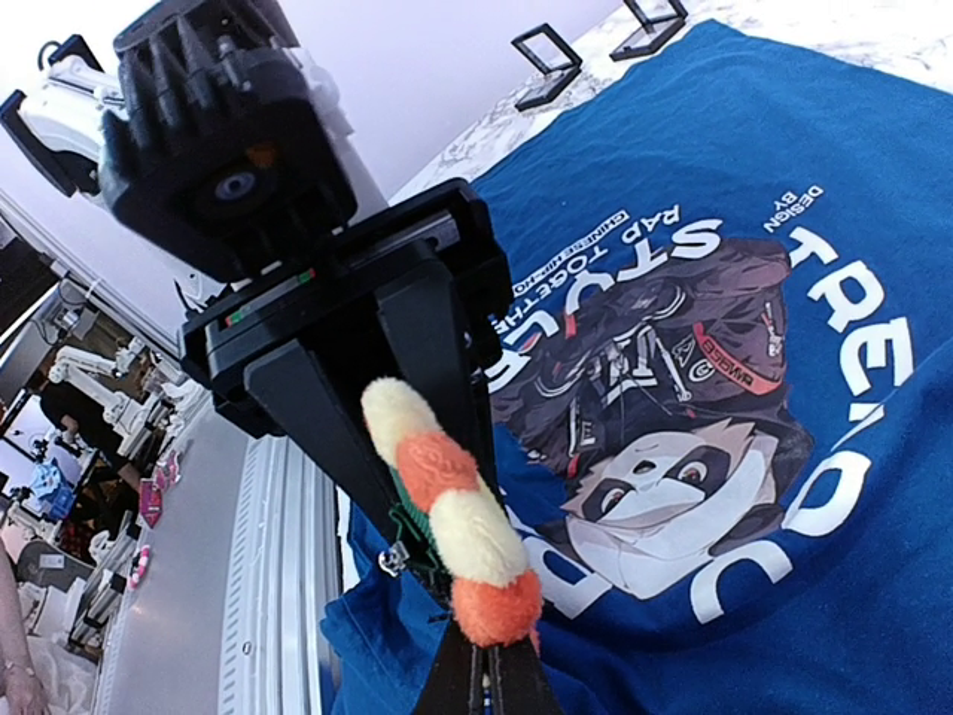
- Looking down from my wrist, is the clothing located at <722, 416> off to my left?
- No
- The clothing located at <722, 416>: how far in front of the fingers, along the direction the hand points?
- Estimated 82 millimetres.
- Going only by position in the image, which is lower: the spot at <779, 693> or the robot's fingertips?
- In the image, the spot at <779, 693> appears lower than the robot's fingertips.
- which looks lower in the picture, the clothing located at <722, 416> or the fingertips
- In the picture, the fingertips appear lower than the clothing located at <722, 416>.
